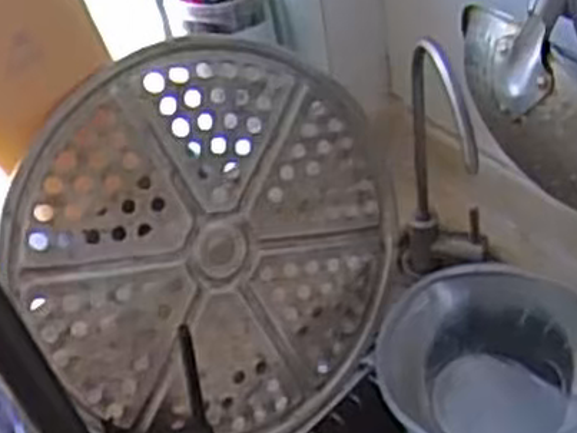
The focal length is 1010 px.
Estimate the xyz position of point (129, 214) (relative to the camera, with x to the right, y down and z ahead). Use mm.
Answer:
(-102, -2, 668)

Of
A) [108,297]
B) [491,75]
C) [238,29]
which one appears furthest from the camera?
[238,29]

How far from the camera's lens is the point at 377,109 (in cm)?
84.4

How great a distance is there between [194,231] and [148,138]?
0.232 feet

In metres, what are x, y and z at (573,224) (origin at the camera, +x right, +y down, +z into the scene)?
(0.220, 0.006, 0.759)

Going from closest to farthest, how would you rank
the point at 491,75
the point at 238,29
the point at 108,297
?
the point at 491,75
the point at 108,297
the point at 238,29

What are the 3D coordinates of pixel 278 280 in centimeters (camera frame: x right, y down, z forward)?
(-0.6, 4.5, 72.6)

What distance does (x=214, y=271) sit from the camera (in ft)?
2.303

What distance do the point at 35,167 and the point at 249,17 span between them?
0.667ft

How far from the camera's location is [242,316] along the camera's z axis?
0.713 metres

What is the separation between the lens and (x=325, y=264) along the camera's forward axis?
743 mm

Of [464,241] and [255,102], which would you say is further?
[464,241]

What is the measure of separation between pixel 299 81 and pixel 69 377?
0.251 m

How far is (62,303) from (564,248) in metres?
0.380

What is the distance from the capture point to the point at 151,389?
2.250 feet

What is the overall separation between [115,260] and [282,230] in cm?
12.2

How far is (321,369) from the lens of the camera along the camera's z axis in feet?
2.464

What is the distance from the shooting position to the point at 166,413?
69.4 centimetres

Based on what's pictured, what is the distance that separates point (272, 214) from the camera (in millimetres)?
717

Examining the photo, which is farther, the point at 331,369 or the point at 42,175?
the point at 331,369

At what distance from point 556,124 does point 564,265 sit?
234 millimetres

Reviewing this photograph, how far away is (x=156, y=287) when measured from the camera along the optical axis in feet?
2.236

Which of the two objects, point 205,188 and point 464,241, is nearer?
point 205,188
